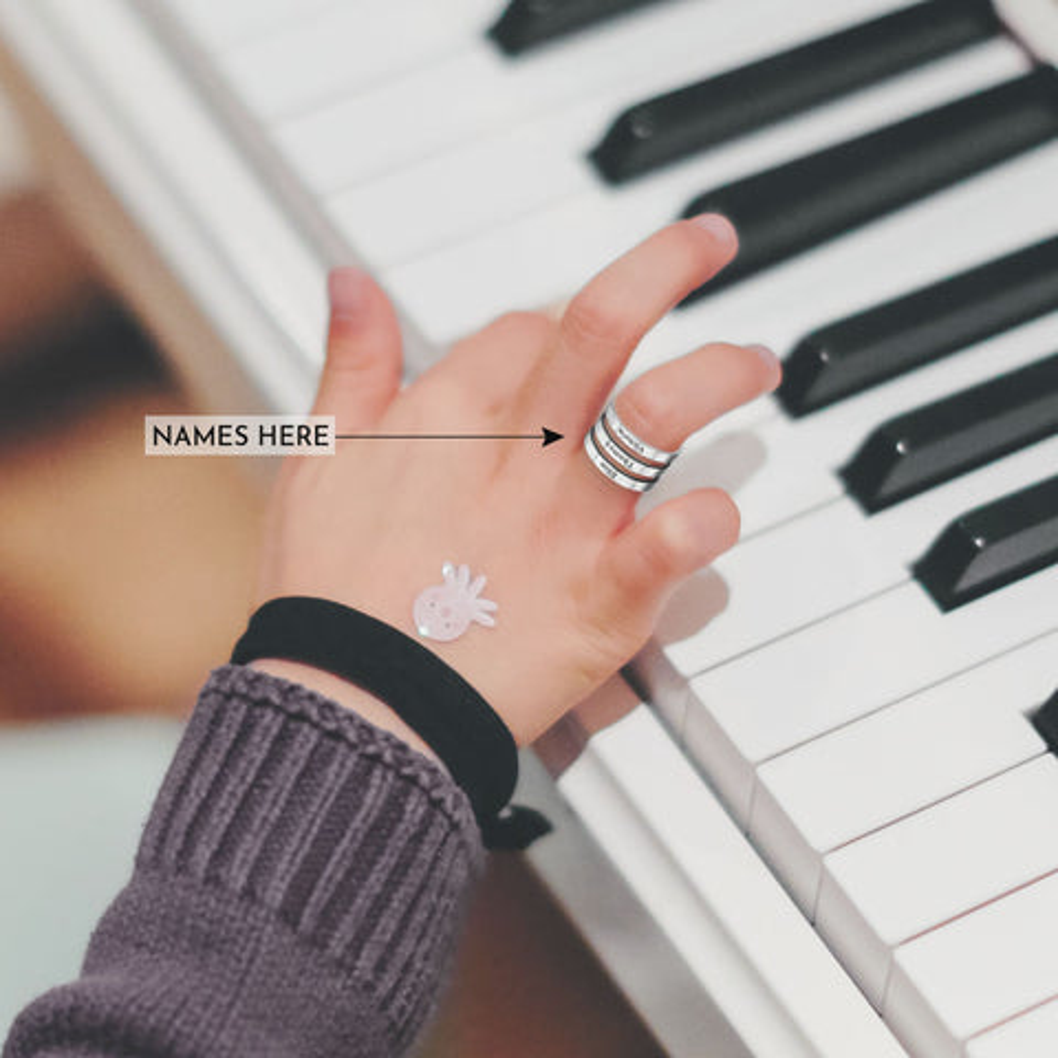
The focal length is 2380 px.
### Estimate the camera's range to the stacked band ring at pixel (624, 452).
That's 43.1 centimeters.

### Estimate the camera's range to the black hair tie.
That's 43.2 centimeters.

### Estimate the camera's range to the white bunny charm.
That's 44.3 centimeters.

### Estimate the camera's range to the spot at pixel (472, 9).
That's 48.7 centimeters.

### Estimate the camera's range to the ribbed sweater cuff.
That's 42.3 centimeters.

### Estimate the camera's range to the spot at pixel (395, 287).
That's 45.7 centimeters.

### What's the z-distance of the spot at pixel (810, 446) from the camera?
The camera is 44.2 centimeters from the spot at pixel (810, 446).

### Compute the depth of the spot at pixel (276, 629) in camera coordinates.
44.2 centimeters or so.

